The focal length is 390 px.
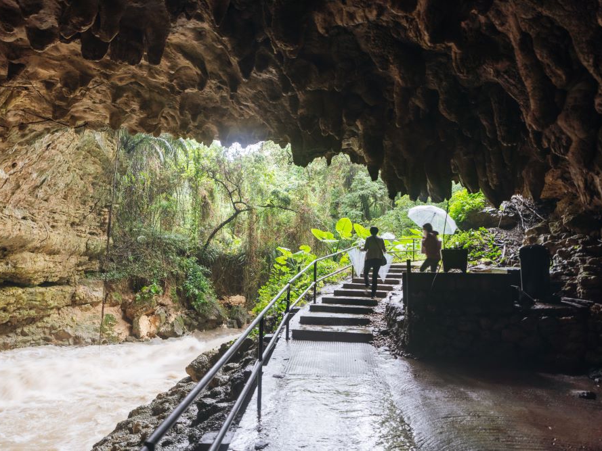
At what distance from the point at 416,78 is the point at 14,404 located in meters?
10.1

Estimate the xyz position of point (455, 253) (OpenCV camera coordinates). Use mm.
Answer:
(2874, 531, 7324)

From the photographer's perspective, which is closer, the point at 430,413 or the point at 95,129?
the point at 430,413

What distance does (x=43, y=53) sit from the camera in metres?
5.23

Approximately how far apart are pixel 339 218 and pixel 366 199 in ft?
5.66

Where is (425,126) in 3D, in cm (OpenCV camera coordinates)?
(177, -142, 560)

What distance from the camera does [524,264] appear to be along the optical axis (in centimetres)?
684

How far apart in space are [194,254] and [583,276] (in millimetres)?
13708

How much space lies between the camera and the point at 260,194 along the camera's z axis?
1661 cm

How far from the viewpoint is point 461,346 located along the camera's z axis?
259 inches

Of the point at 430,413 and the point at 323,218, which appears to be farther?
the point at 323,218

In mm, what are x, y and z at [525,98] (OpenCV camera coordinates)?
(2374, -1348, 4172)

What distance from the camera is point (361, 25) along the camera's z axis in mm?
4420

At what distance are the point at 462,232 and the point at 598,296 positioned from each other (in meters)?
6.71

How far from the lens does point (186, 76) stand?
573 centimetres

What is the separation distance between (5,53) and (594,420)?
8.04m

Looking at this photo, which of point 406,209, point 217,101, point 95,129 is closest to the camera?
point 217,101

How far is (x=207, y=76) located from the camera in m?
5.44

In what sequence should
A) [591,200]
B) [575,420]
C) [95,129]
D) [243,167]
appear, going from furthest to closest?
1. [243,167]
2. [95,129]
3. [591,200]
4. [575,420]

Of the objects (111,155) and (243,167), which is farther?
(243,167)

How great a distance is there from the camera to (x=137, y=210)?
578 inches

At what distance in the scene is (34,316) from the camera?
11080 millimetres

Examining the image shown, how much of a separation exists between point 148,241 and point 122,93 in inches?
372
